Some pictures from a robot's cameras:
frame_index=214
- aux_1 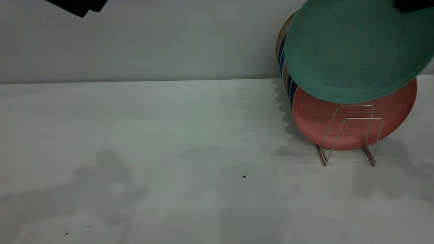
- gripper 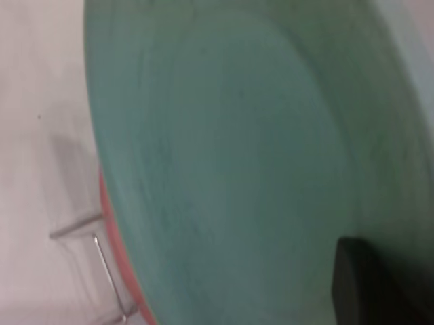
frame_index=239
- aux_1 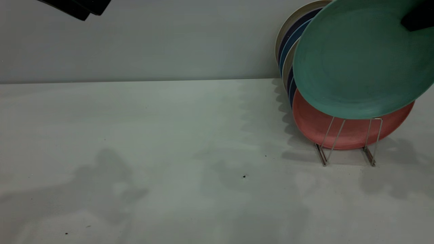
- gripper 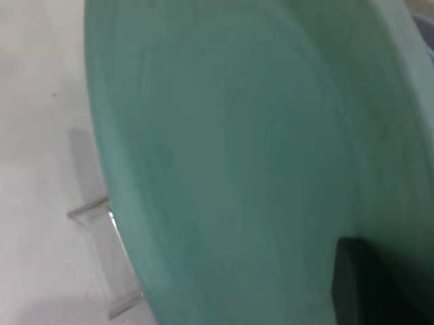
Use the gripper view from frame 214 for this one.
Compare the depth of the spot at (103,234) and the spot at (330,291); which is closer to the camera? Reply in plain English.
Comparing how far the spot at (103,234) and the spot at (330,291) are from the camera, the nearer is the spot at (330,291).
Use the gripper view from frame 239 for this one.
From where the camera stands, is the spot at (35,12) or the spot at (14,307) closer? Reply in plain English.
Between the spot at (35,12) and the spot at (14,307), the one that comes first in depth is the spot at (14,307).
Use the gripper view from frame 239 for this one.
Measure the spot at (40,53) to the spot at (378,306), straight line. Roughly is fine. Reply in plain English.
The distance separating the spot at (40,53) and the spot at (378,306) is roughly 352 mm.
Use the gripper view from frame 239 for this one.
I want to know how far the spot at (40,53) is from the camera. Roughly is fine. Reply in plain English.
The camera sees the spot at (40,53) at a depth of 360 mm.
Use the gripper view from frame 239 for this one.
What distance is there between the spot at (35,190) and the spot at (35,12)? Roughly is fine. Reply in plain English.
The real-world distance between the spot at (35,190) and the spot at (35,12) is approximately 161 mm.
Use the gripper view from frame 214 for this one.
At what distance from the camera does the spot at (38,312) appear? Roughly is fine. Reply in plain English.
The camera sees the spot at (38,312) at a depth of 322 mm.
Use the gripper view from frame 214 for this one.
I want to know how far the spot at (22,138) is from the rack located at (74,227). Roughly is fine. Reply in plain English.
Measured in 3D, the distance from the spot at (22,138) to the rack located at (74,227) is 87 mm.
